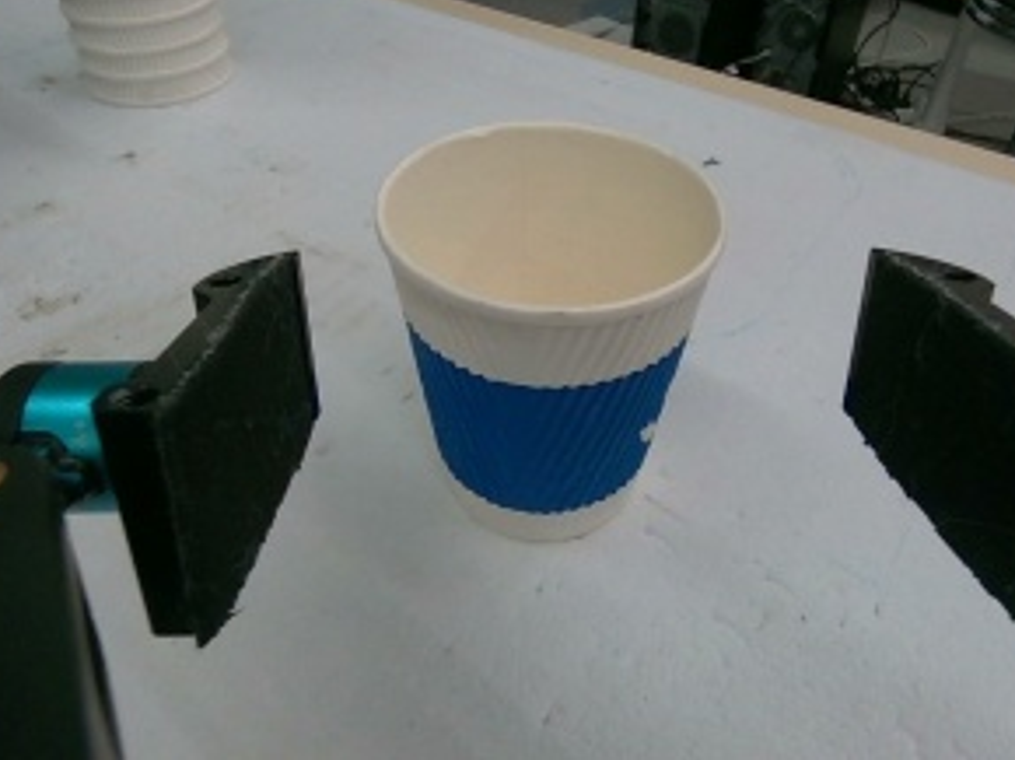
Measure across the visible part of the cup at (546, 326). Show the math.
Physical size ≈ 6.4 cm
Edges: (417, 362), (704, 284)
Size in pixels = √((704 - 417)² + (362 - 284)²) = 297 px
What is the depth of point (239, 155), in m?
0.368
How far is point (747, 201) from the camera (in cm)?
34.1
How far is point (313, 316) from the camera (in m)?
0.278
